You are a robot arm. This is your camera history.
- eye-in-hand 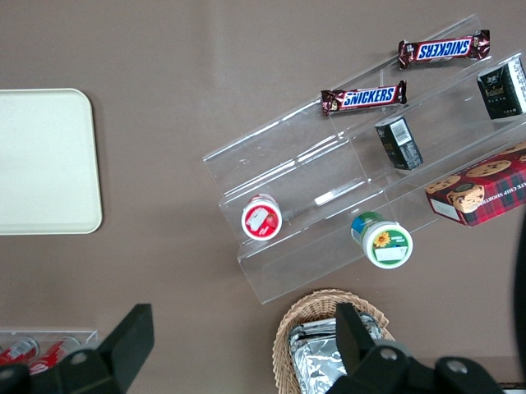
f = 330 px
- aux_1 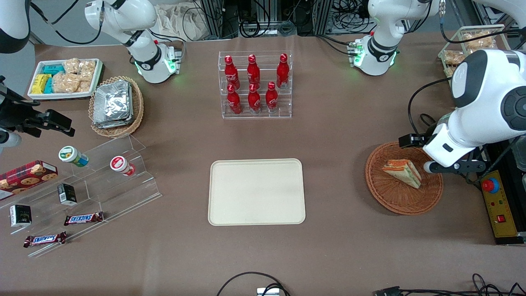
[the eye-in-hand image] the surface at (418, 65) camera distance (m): 0.538
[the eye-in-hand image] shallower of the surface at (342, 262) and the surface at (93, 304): surface at (342, 262)
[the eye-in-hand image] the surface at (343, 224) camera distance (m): 0.558
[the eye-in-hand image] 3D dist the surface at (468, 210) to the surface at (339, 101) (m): 0.251
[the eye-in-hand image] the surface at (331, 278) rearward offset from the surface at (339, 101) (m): 0.091
